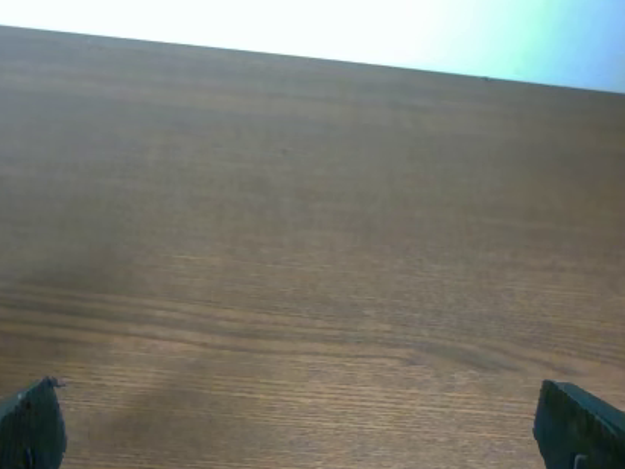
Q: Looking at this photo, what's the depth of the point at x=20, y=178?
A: 0.365 m.
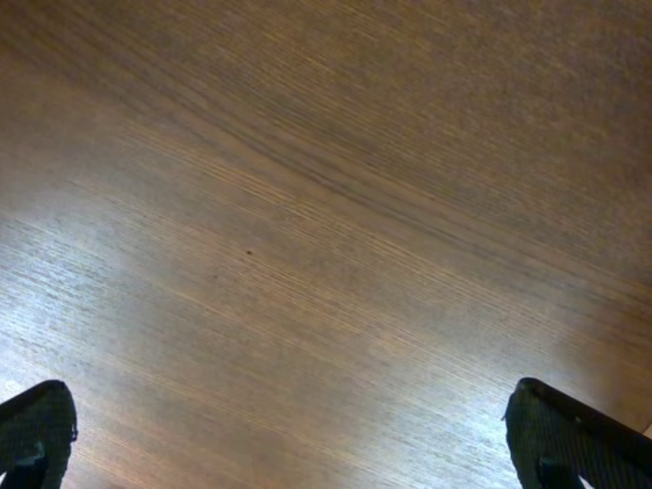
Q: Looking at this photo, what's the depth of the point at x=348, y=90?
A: 0.240 m.
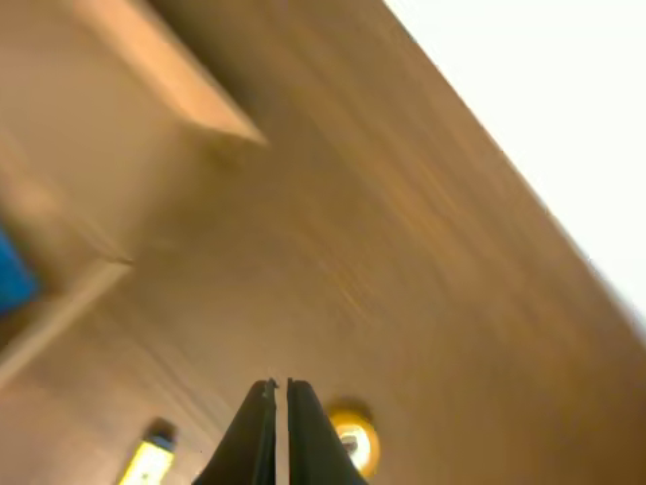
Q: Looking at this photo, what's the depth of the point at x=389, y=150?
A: 0.443 m.
